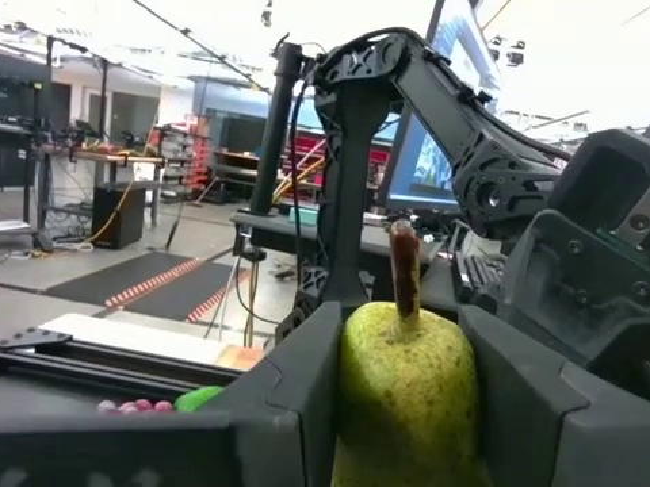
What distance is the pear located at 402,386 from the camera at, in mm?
Estimated at 81 millimeters.

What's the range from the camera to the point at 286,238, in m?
Roughly 0.947 meters from the viewpoint.

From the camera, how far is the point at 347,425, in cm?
8.6 centimeters from the camera.

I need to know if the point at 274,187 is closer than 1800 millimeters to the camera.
yep

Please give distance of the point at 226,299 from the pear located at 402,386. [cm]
Somewhere around 288.8 centimeters.

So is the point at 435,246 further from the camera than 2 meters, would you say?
nope

